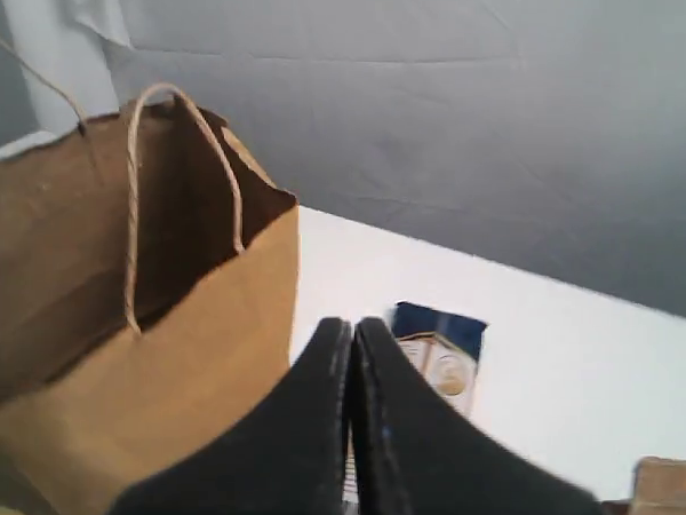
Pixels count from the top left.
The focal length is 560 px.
Is it the point at [80, 20] or the point at [228, 450] that's closer to the camera? -> The point at [228, 450].
closer to camera: the point at [560, 92] or the point at [549, 420]? -> The point at [549, 420].
Check whether the distance from the camera to the point at [476, 140] exceeds 40 cm. (Y/N) -> Y.
Say how far the point at [80, 20] is from the point at [476, 140]. -> Approx. 67.9 cm.
How far does the point at [603, 231] sit from the point at [152, 190]? -> Approx. 68.1 cm.
Quick sanity check: the point at [152, 190] more than 23 cm out from the camera? (Y/N) -> Y.
Depth reading at the point at [603, 231]? -> Approx. 85.1 cm.
